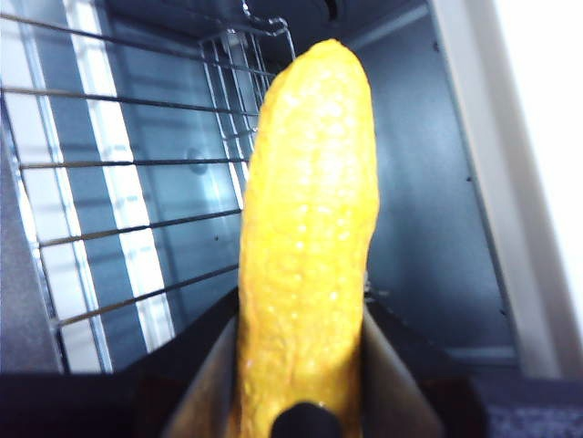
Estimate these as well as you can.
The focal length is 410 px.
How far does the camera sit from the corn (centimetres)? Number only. 9.6
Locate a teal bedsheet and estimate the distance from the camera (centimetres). not found
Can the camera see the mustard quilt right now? no
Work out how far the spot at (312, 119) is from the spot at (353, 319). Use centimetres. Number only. 5.0
